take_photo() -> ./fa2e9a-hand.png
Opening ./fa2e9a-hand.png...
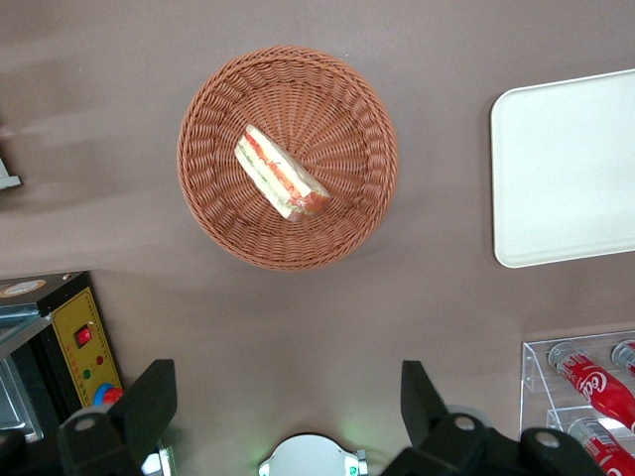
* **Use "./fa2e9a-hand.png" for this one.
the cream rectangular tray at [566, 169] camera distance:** 0.561 meters
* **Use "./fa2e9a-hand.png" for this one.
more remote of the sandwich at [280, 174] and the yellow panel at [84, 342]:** the yellow panel
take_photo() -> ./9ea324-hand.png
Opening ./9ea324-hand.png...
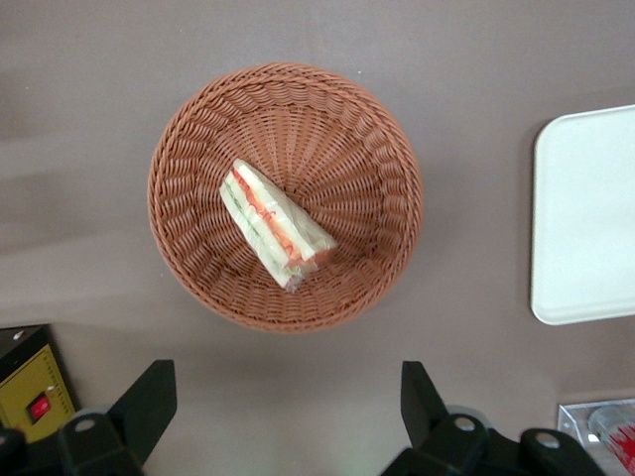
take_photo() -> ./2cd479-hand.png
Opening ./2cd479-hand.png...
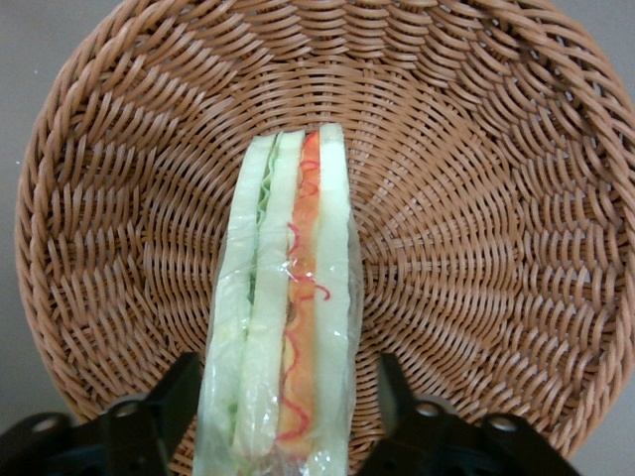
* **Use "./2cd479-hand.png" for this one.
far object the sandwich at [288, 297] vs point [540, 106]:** point [540, 106]
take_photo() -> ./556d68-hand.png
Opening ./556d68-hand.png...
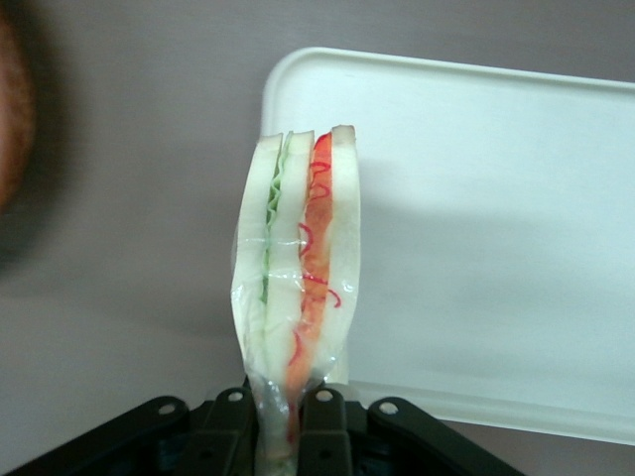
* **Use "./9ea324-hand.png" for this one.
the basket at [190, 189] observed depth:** 0.443 meters
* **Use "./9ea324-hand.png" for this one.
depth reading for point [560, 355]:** 0.531 meters
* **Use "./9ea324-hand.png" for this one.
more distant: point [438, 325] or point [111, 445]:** point [438, 325]
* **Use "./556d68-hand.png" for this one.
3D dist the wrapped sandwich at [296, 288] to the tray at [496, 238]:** 0.197 meters
